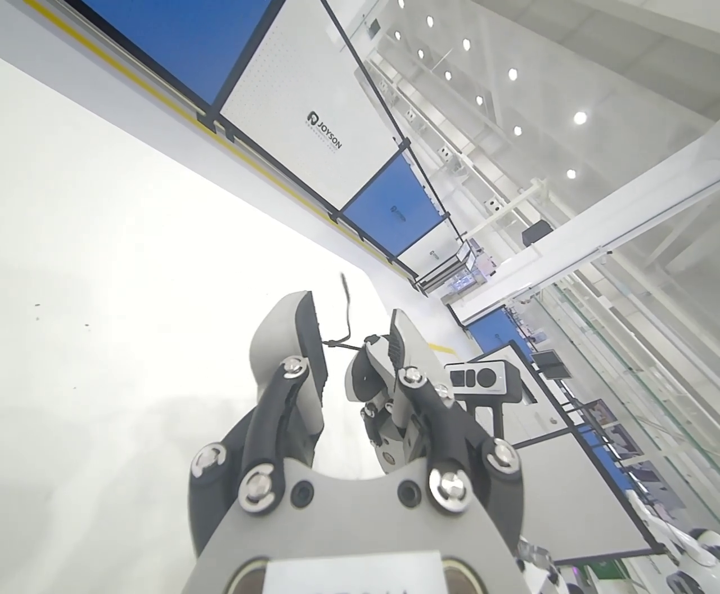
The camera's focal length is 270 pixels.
the spot at 469,316 camera distance:
12.5 ft
the spot at 235,377 range from camera:
0.9 ft
the spot at 337,140 depth from viewpoint:
7.0 ft
the spot at 131,31 camera range:
4.5 ft
line length the spot at 530,317 to the spot at 371,120:
13.6 ft
the spot at 530,317 depth (from camera):
14.6 ft
